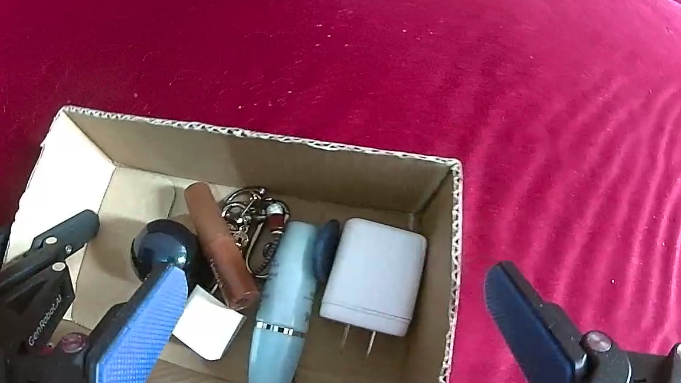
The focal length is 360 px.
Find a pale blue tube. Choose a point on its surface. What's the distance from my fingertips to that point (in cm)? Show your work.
Where the fingertips would meet: at (343, 257), depth: about 12.9 cm
Pale blue tube: at (282, 304), depth: about 15.9 cm
Ahead = object depth - fingertip depth = 15.9 - 12.9 = 3.0 cm
Right of the fingertips: about -2.8 cm
Down from the fingertips: about 3.2 cm
Total distance = sqrt(ahead^2 + right^2 + down^2) = sqrt(3.0^2 + (-2.8)^2 + 3.2^2) = 5.2 cm
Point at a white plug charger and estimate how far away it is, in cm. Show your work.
Location: (373, 280)
Edges: (332, 265), (419, 289)
Span in the image = sqrt((419 - 332)^2 + (289 - 265)^2) = 90 px
Actual span: about 4.2 cm
Distance from the camera = focal length * actual span / span in the image = 360 * 4.2 / 90 = 16.8 cm
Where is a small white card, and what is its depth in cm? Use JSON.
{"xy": [206, 326], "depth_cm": 15.1}
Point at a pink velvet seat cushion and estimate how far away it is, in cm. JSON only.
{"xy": [582, 164], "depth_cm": 21.4}
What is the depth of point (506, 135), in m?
0.224
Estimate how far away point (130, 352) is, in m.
0.069
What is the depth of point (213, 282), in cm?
17.0
